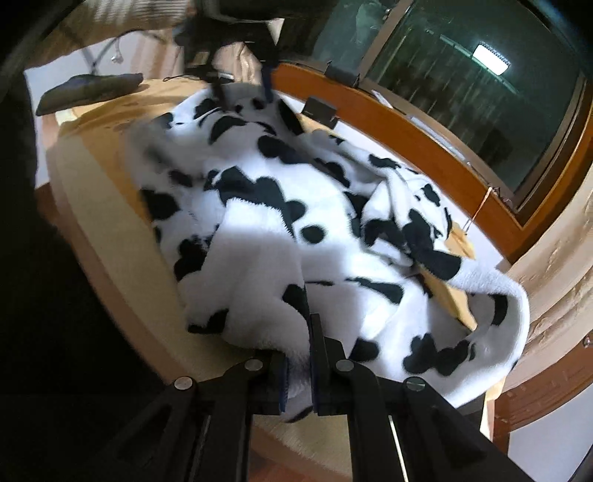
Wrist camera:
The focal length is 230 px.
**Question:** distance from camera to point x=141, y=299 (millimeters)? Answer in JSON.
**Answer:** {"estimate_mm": 128}

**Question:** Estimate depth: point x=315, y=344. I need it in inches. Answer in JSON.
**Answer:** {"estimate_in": 3.7}

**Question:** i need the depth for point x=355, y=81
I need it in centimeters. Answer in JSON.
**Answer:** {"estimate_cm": 52.2}

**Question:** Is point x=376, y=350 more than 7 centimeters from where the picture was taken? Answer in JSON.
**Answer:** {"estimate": true}

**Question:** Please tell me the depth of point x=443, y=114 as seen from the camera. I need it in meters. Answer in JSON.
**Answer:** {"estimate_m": 1.389}

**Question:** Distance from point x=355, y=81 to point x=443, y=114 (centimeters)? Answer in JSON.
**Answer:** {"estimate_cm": 156.4}

